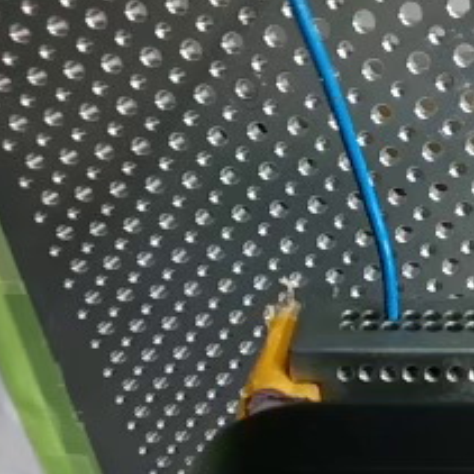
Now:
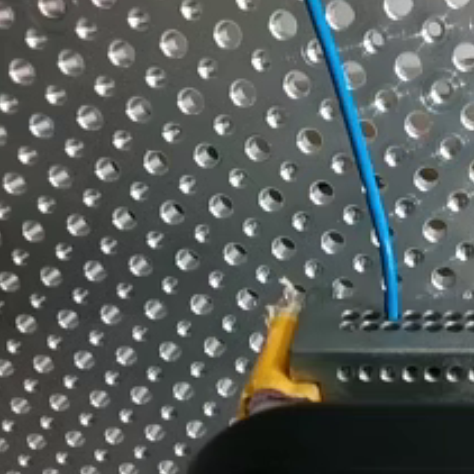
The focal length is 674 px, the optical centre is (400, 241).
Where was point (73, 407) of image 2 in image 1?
[236, 383]
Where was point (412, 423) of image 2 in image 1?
on the gripper
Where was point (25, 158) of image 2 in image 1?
[213, 198]
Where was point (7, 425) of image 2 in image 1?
[182, 395]
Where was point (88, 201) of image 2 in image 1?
[261, 231]
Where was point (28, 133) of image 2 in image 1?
[217, 181]
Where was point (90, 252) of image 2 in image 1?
[260, 269]
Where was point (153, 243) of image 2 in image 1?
[309, 263]
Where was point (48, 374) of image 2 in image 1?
[219, 357]
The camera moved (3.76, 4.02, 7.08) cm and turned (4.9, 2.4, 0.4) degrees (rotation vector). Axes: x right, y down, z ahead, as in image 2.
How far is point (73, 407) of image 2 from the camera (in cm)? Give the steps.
In image 1: (236, 383)
Lens distortion: small
With the camera's turn undone = (236, 383) rotated by (-4.9, -2.4, -0.4) degrees = (203, 448)
Disparity in x = 203 − 73 = 130 px
Pixels from centre = 203 − 400 = -197 px
Depth = (focal length × move right − pixels from centre × move ahead) ÷ disparity = (674 × 3.76 − (-197) × 7.08) ÷ 130 = (2534.24 − (-1394.76)) ÷ 130 = 3929 ÷ 130 = 30.2 cm
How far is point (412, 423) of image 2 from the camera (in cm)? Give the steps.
In image 1: it moves with the camera, so can't triangulate
Depth by eye ≈ 7.7 cm
